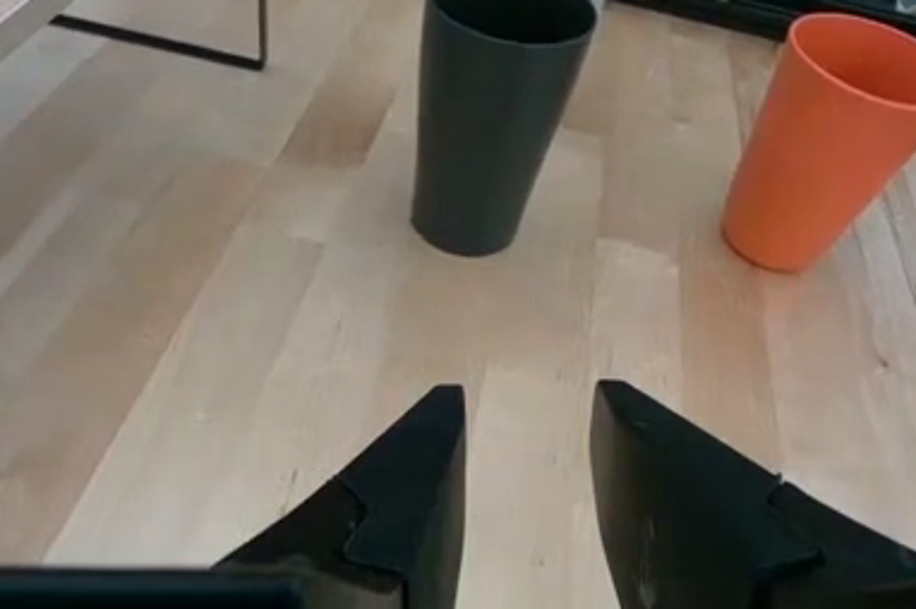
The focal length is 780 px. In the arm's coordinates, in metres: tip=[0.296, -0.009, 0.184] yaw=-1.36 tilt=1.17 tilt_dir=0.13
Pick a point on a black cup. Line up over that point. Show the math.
Black cup: pixel (492, 104)
Spot straight below the gripper: below the picture
Offset right in the picture: about 0.024 m
Offset up in the picture: about 0.238 m
Picture right, in the arm's axes = (cos(yaw), sin(yaw)) = (cos(-1.36), sin(-1.36)) = (0.209, -0.978)
Picture up, in the arm's axes = (-sin(yaw), cos(yaw)) = (0.978, 0.209)
Move = offset right * picture right + offset up * picture up = 0.024 * (0.209, -0.978) + 0.238 * (0.978, 0.209) = (0.238, 0.026) m
Goal = tip + move = (0.296, -0.009) + (0.238, 0.026) = (0.534, 0.017) m
Distance to move = sqrt(0.238^2 + 0.026^2) = 0.239 m
Lined up before moving (within 0.02 m)? 0.239 >= 0.02, so no
